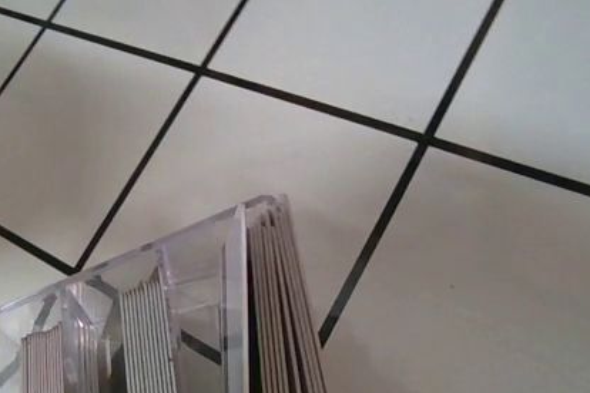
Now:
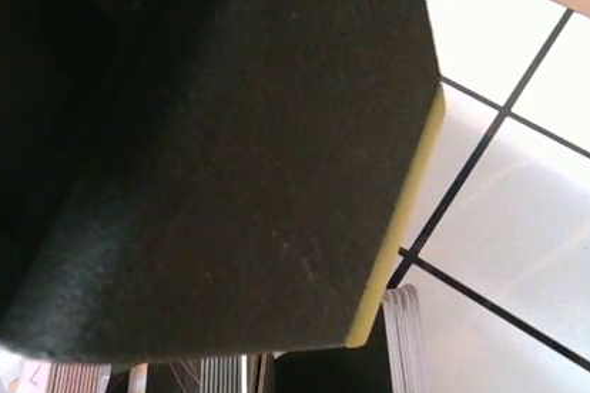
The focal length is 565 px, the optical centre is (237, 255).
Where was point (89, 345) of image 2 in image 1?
moved
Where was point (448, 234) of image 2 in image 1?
[470, 100]
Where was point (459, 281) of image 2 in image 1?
[487, 152]
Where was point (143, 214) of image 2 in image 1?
out of view
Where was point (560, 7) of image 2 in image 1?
out of view
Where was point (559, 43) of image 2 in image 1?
out of view
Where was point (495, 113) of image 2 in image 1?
out of view
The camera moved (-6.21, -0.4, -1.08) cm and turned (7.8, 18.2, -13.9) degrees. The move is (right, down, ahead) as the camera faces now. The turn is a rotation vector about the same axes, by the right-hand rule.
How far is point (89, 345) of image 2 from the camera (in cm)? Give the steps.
In image 1: it moved, so can't triangulate
Depth: about 3.9 cm
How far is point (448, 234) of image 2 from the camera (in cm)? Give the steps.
In image 1: (470, 100)
Lens distortion: small
Corrected for the turn = (470, 100) rotated by (-7.8, -18.2, 13.9) degrees = (295, 222)
Shift in x = 295 - 448 = -153 px
Pixels from centre = 295 - 237 = 58 px
Depth = (focal length * move right - pixels from centre * move ahead) / shift = (565 * (-6.21) - 58 * (-1.08)) / (-153) = (-3508.65 - (-62.64)) / (-153) = -3446.01 / (-153) = 22.5 cm
